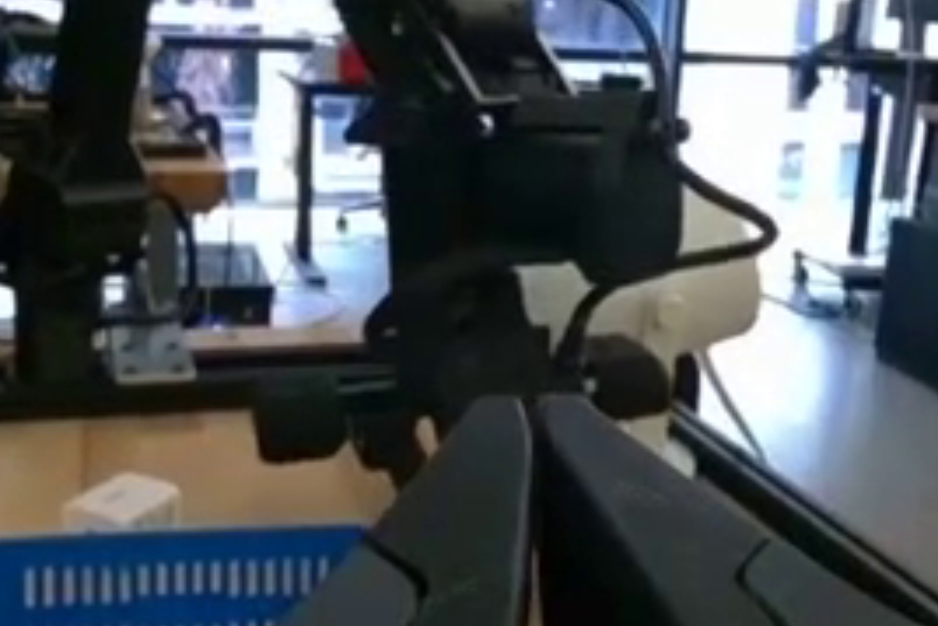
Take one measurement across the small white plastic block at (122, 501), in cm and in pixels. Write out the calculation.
Physical size ≈ 5.0 cm
Endpoints: (71, 501), (180, 501)
Apparent size = 180 - 71 = 109 px
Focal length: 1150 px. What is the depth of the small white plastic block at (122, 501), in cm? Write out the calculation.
Depth = focal length · physical size / apparent size = 1150 · 5.0 / 109 = 52.8 cm
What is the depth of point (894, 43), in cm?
369.8
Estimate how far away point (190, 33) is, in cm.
422.7
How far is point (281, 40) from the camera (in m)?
4.276
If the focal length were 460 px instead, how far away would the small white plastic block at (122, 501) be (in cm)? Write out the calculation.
Depth = focal length · physical size / apparent size = 460 · 5.0 / 109 = 21.1 cm
